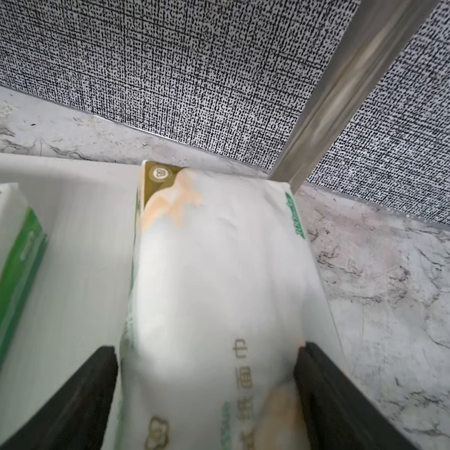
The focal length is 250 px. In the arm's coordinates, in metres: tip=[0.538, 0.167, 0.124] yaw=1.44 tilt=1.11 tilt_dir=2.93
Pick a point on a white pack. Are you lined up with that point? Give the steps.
White pack: at (218, 252)
Going straight down, the gripper lands at: (208, 362)
Offset right in the picture ≈ 0.001 m
Offset up in the picture ≈ 0.036 m
Picture right, in the arm's axes = (cos(yaw), sin(yaw)) = (cos(1.44), sin(1.44)) = (0.130, 0.991)
Picture up, in the arm's axes = (-sin(yaw), cos(yaw)) = (-0.991, 0.130)
Move = offset right × picture right + offset up × picture up = 0.001 × (0.130, 0.991) + 0.036 × (-0.991, 0.130) = (-0.036, 0.006) m
Goal = tip + move = (0.538, 0.167) + (-0.036, 0.006) = (0.502, 0.173) m
Length of the move = √((-0.036)² + 0.006²) = 0.036 m
Lined up (within 0.02 m)? 0.036 ≥ 0.02, so no
